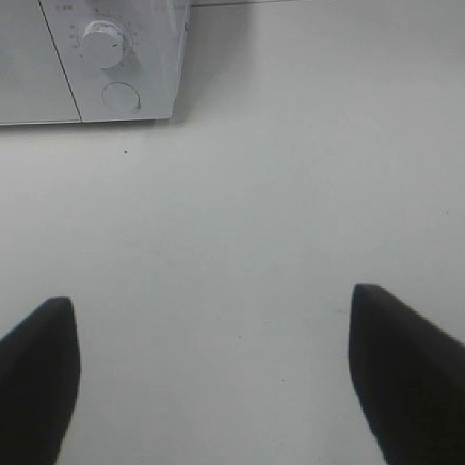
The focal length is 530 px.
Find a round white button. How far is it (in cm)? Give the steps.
Position in the image: (119, 97)
Edge pixels: (102, 97), (139, 97)
Span in pixels = 139 - 102 = 37 px
True span ~ 3.4 cm
Depth = focal length * true span / span in pixels = 530 * 3.4 / 37 = 48.7 cm
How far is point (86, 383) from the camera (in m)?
0.38
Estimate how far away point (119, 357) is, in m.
0.39
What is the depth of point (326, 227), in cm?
44.7
